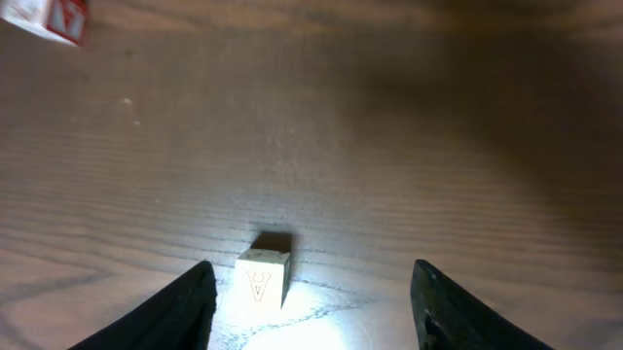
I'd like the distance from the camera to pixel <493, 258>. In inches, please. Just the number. 8
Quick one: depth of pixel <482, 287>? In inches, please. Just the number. 8
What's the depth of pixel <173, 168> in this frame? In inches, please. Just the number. 9
